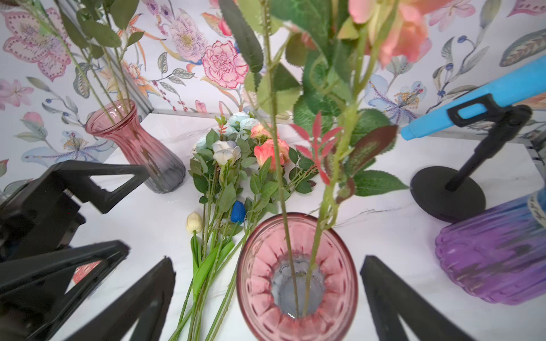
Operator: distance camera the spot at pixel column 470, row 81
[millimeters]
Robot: Around 393 mm
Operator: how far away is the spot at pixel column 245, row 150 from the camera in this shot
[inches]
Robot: Around 19.1 in
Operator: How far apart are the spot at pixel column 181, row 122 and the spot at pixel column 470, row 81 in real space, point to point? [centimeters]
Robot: Around 80.6 cm
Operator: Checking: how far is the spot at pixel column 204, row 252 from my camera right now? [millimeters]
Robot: Around 381 mm
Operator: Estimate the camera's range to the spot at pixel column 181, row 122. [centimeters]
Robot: Around 71.2 cm
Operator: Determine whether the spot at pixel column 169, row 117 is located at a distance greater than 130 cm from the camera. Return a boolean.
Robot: False
